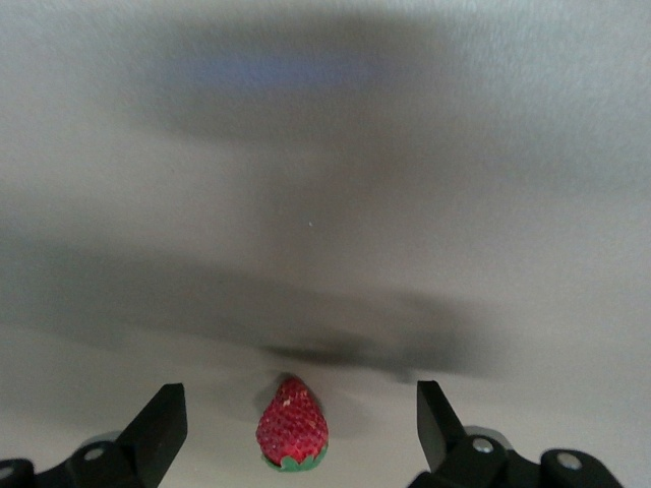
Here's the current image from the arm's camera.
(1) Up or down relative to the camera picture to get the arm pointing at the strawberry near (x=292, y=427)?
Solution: down
